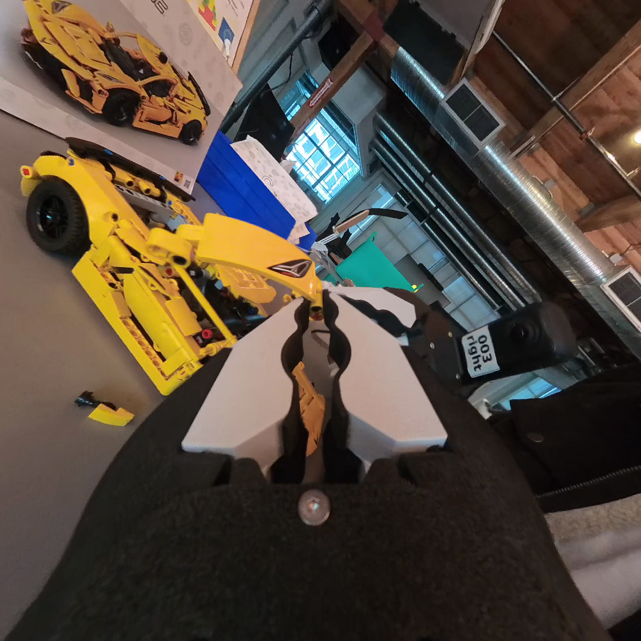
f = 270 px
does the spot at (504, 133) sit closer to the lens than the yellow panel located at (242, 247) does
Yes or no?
No
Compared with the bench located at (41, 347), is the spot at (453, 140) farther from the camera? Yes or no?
Yes
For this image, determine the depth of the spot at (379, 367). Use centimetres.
About 9 centimetres
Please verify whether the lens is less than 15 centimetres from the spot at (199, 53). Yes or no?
No
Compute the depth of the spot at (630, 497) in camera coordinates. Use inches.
About 8 inches
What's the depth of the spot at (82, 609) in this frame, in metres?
About 0.04 metres
